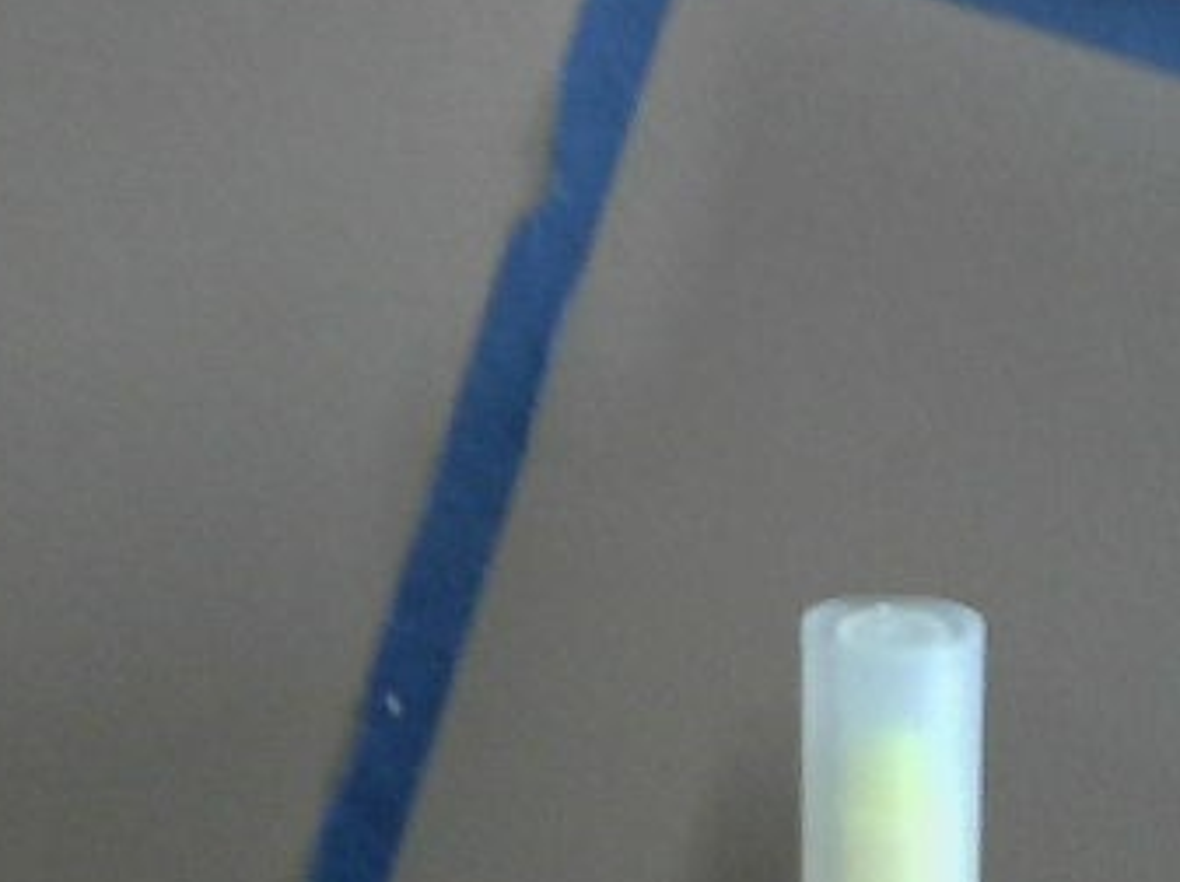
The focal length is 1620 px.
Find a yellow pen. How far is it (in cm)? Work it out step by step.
Location: (894, 666)
Opposite edges: (803, 864), (978, 864)
Apparent size = 978 - 803 = 175 px
Physical size ~ 1.5 cm
Distance from the camera = focal length * physical size / apparent size = 1620 * 1.5 / 175 = 13.9 cm
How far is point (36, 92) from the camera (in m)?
0.193
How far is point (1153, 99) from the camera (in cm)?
19.9
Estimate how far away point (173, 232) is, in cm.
19.4
